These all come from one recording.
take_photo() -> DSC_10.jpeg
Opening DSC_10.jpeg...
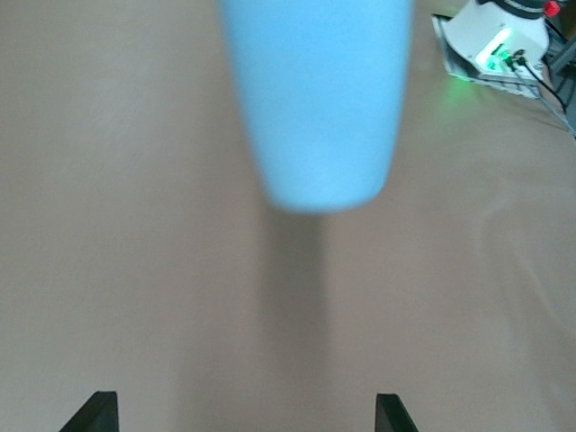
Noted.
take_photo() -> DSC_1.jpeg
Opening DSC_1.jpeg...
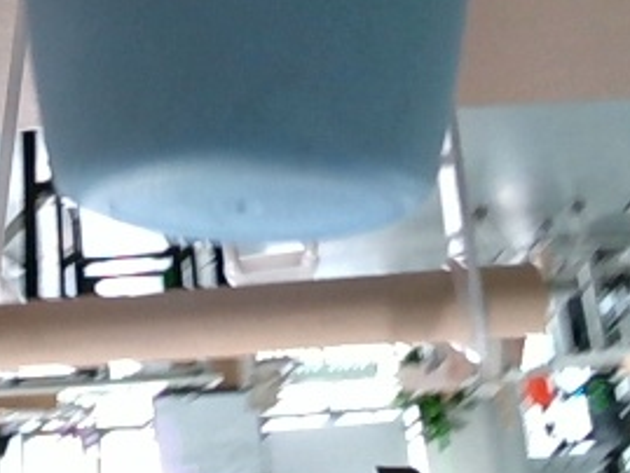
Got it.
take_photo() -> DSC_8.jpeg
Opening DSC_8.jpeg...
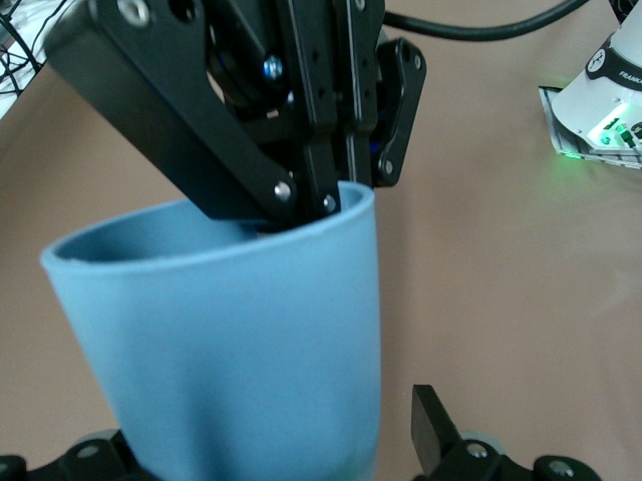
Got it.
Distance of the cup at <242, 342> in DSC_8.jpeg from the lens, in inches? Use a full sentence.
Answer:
The distance between the lens and the cup at <242, 342> in DSC_8.jpeg is 3.6 inches.
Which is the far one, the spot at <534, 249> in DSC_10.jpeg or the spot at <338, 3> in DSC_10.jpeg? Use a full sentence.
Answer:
Seen from the camera, of the spot at <534, 249> in DSC_10.jpeg and the spot at <338, 3> in DSC_10.jpeg the further one is the spot at <534, 249> in DSC_10.jpeg.
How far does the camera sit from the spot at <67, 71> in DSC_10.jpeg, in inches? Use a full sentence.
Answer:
The distance between the lens and the spot at <67, 71> in DSC_10.jpeg is 22.9 inches.
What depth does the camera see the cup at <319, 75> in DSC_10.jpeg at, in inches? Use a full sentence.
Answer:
The distance from the camera to the cup at <319, 75> in DSC_10.jpeg comes out to 8.4 inches.
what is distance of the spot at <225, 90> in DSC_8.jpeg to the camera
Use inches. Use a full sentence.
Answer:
In camera coordinates, the spot at <225, 90> in DSC_8.jpeg has a depth of 5.2 inches.
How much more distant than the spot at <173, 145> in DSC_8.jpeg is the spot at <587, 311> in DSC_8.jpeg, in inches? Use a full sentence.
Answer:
Seen from the camera, the spot at <587, 311> in DSC_8.jpeg lies further off than the spot at <173, 145> in DSC_8.jpeg by about 16.9 inches.
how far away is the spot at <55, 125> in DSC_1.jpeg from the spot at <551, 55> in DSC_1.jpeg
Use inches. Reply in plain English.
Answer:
Straight-line distance, the spot at <551, 55> in DSC_1.jpeg to the spot at <55, 125> in DSC_1.jpeg: 17.4 inches.
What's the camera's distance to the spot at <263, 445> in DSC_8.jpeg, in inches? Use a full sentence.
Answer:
The spot at <263, 445> in DSC_8.jpeg lies at roughly 4.0 inches from the camera.
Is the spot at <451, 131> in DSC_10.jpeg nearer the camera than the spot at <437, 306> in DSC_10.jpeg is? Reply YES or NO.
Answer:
NO
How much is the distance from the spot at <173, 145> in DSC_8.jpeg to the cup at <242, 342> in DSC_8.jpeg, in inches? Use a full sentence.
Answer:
The distance separating the spot at <173, 145> in DSC_8.jpeg and the cup at <242, 342> in DSC_8.jpeg is roughly 2.3 inches.
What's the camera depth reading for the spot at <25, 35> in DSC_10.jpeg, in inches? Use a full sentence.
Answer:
The camera sees the spot at <25, 35> in DSC_10.jpeg at a depth of 23.3 inches.
